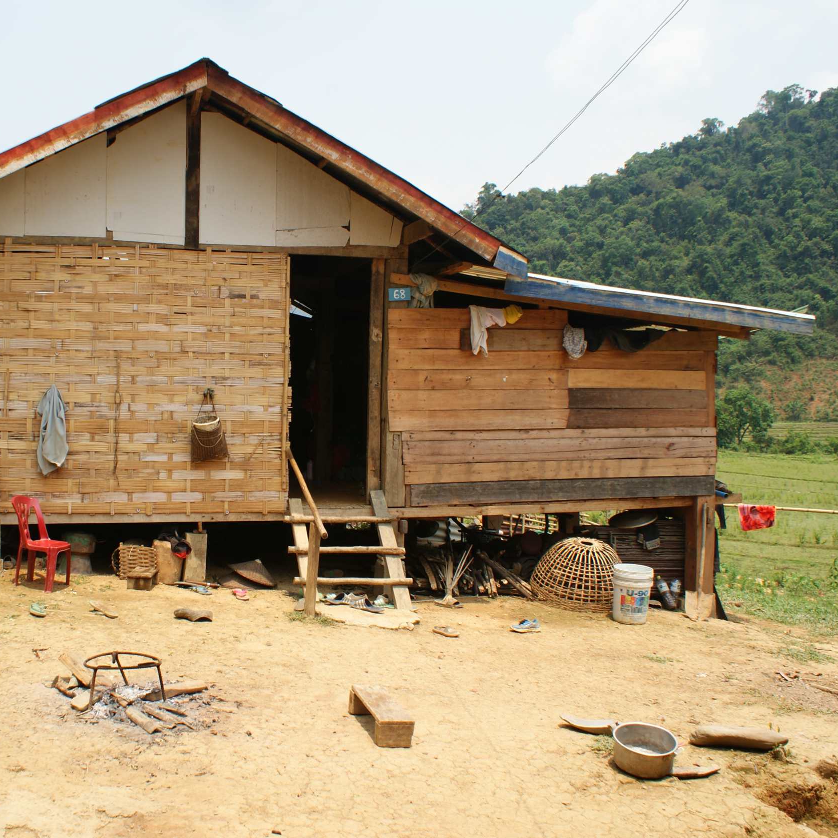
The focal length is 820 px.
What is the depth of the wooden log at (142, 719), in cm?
519.5
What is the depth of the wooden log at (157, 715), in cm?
532.8
